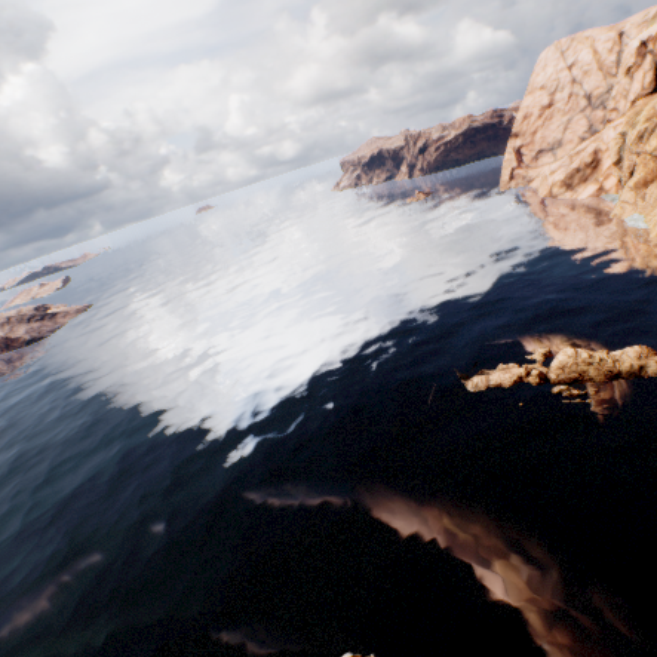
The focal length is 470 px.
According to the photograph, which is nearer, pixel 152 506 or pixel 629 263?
pixel 152 506

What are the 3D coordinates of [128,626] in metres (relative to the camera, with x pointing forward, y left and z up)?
(32.74, 13.60, -20.57)

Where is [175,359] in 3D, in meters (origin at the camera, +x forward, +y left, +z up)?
(81.10, 24.64, -5.47)

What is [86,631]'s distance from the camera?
33.8m

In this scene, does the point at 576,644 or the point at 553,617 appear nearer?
the point at 576,644

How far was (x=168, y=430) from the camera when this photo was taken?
58.1m

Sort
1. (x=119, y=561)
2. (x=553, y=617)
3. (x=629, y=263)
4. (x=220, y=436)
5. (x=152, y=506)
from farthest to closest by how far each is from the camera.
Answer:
(x=629, y=263), (x=220, y=436), (x=152, y=506), (x=119, y=561), (x=553, y=617)

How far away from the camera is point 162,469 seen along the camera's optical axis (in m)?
50.4

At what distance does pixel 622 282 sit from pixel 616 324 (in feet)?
34.2

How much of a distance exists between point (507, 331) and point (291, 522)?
104ft

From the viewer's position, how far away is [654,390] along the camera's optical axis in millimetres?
35115

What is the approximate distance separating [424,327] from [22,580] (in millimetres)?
47736

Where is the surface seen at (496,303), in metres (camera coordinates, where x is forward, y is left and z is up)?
(59.64, -21.80, 3.14)

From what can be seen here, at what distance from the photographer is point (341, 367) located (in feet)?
190

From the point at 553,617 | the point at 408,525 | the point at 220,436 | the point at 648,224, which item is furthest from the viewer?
the point at 648,224

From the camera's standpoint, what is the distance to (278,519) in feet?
122

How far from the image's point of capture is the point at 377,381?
51637 mm

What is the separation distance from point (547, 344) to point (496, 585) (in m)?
28.0

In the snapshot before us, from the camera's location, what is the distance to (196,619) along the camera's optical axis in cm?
3116

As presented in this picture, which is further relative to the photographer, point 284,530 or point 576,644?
point 284,530

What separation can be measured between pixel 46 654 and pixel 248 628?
15.2m

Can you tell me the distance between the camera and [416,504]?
33.3 metres

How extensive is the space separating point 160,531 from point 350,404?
68.3ft
